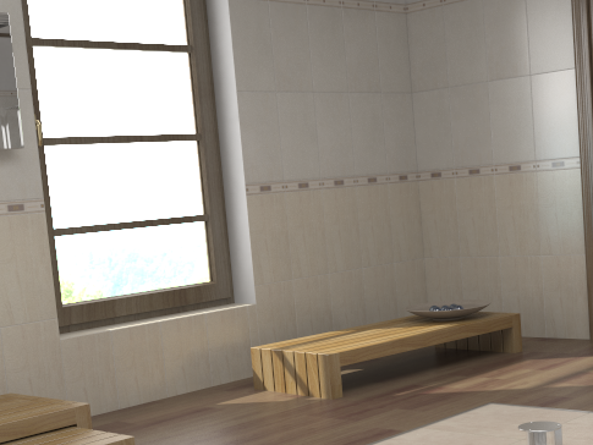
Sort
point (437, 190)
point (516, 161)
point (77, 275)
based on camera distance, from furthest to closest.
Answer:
point (437, 190)
point (516, 161)
point (77, 275)

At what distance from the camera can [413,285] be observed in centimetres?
704

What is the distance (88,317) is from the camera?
216 inches

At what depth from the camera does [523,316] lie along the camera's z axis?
660 cm

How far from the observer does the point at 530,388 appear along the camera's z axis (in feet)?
16.4

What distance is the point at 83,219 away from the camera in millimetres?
5539

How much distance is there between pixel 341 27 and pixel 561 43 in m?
1.31

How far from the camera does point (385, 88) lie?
22.7 feet

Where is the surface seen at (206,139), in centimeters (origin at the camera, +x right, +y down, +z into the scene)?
(-50, -45, 608)

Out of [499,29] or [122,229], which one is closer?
[122,229]

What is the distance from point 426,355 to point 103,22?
2.55 metres

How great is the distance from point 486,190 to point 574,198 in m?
0.63

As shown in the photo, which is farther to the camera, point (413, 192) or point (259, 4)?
point (413, 192)

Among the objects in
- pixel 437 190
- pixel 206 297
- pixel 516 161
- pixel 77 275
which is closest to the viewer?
pixel 77 275

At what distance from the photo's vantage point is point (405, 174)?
7020 millimetres

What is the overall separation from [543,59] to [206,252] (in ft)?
7.43

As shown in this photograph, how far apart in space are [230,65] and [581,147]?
204 centimetres

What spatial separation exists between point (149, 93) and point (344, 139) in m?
1.32

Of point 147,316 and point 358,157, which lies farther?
point 358,157

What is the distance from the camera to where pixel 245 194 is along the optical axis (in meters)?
6.06

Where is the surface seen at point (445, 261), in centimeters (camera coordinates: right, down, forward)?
(97, 25, 700)

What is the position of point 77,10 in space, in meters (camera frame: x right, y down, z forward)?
(-1.09, -1.05, 5.58)

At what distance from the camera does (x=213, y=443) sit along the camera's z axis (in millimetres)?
4453
